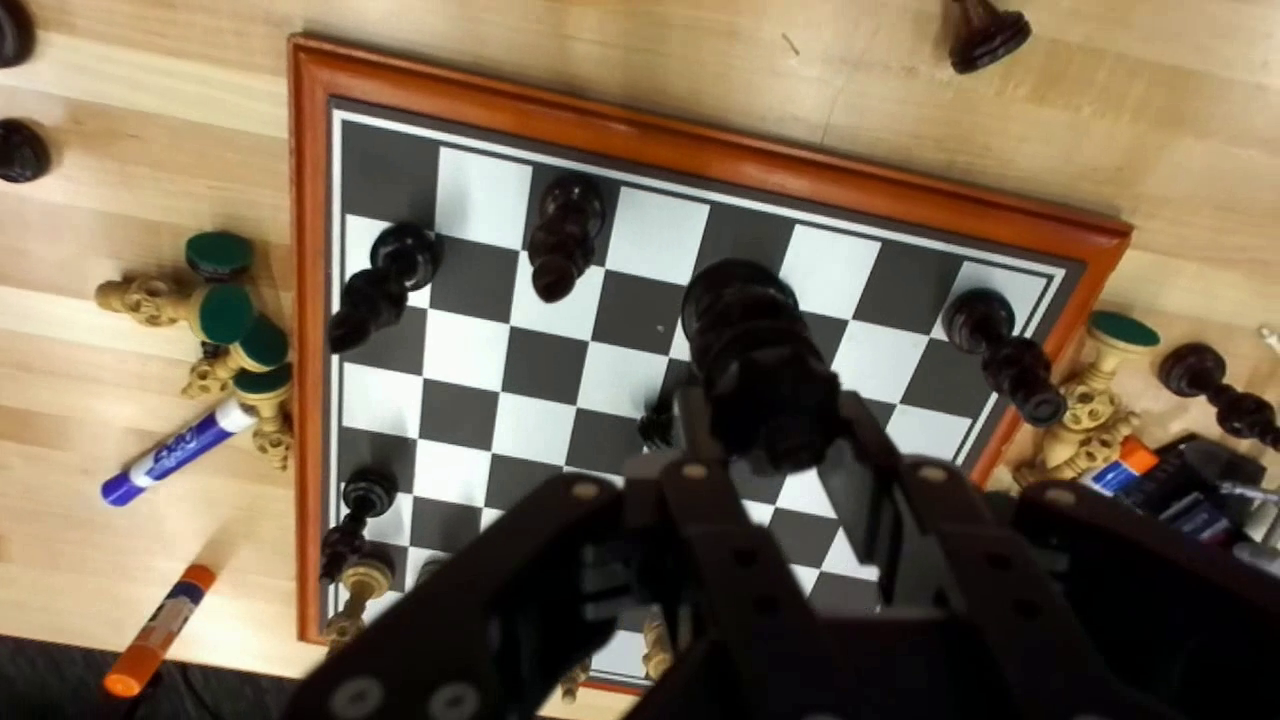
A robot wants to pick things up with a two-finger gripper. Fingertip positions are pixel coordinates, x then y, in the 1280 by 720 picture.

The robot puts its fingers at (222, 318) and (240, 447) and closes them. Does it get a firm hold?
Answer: No

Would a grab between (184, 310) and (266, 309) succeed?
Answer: Yes

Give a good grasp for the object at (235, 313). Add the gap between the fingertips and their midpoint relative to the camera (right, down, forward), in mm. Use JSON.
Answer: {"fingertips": [[177, 317], [276, 308]], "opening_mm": 49, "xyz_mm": [-197, -22, 348]}

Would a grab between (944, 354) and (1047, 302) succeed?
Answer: No

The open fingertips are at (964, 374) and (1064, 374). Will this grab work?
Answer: Yes

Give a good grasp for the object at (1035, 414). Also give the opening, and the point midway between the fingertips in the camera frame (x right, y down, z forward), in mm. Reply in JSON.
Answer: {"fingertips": [[968, 383], [1059, 337]], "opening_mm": 39, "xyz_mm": [153, 0, 303]}

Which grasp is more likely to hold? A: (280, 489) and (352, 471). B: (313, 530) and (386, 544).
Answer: B

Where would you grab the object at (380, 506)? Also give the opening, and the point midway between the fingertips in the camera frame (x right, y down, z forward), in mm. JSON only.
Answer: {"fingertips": [[311, 515], [386, 546]], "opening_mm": 40, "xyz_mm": [-150, 88, 376]}

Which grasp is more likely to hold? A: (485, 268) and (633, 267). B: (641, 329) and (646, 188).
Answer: A

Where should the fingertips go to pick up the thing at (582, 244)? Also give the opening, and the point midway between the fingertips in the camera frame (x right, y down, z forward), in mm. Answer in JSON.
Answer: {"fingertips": [[557, 319], [568, 177]], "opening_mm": 57, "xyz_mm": [-30, -41, 276]}

